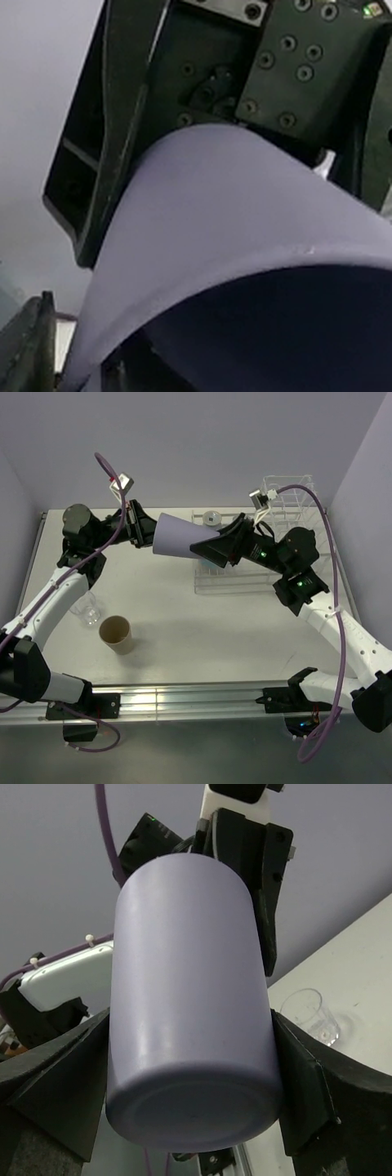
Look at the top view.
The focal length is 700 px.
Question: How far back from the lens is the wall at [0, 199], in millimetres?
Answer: about 847 millimeters

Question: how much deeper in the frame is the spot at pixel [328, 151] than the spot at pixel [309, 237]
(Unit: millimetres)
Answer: about 154 millimeters

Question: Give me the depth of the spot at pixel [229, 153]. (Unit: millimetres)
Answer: about 186 millimeters

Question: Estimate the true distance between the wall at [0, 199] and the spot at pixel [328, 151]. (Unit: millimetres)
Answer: about 651 millimeters

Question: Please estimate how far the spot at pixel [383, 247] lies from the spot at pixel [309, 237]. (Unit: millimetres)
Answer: about 12 millimeters

